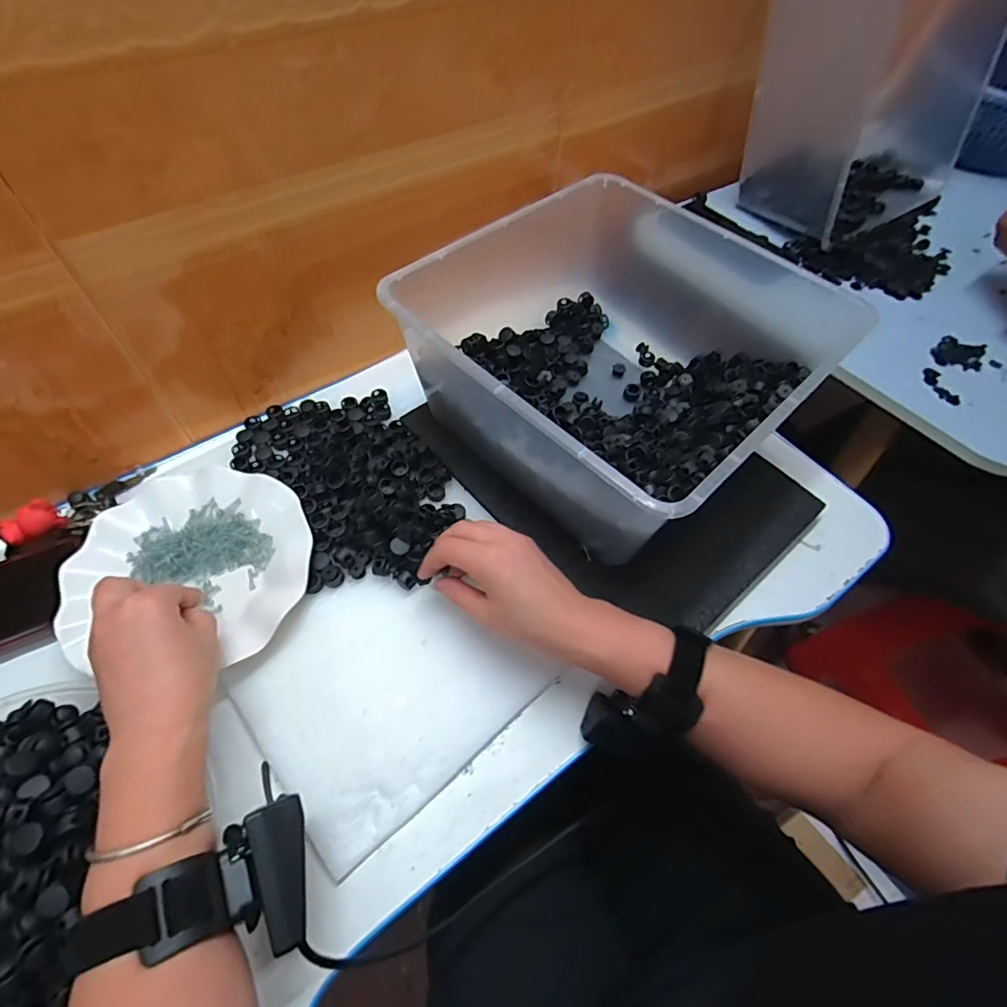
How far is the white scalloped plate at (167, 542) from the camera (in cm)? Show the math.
Edges: (57, 575), (308, 575)
Actual size: about 20.6 cm
Size in the image = 308 - 57 = 251 px
Focal length: about 520 px
Distance = focal length * actual size / size in the image = 520 * 20.6 / 251 = 42.7 cm
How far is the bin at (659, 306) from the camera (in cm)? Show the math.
Edges: (454, 242), (716, 492)
Actual size: about 33.5 cm
Size in the image = sqrt((716 - 454)^2 + (492 - 242)^2) = 362 px
Distance = focal length * actual size / size in the image = 520 * 33.5 / 362 = 48.1 cm
